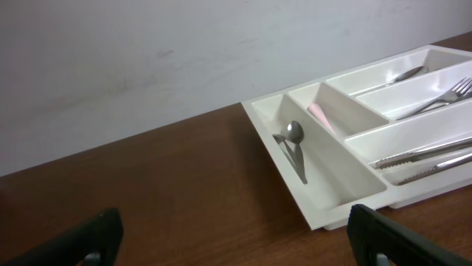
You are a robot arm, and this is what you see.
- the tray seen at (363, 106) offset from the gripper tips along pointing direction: 11.5 inches
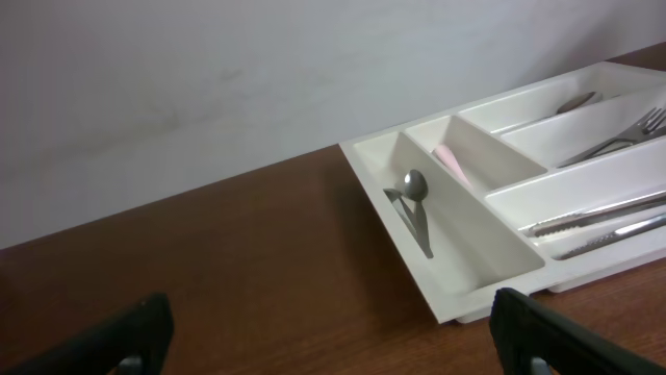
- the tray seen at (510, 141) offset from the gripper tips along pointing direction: 12.9 inches
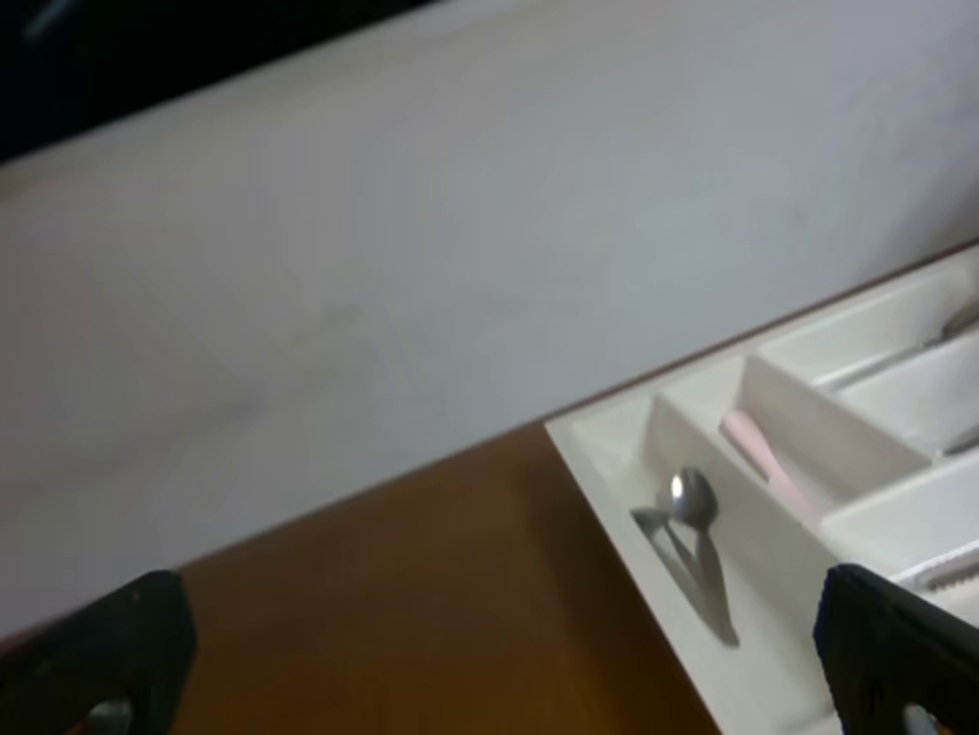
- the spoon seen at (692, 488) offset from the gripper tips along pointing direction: 11.8 inches
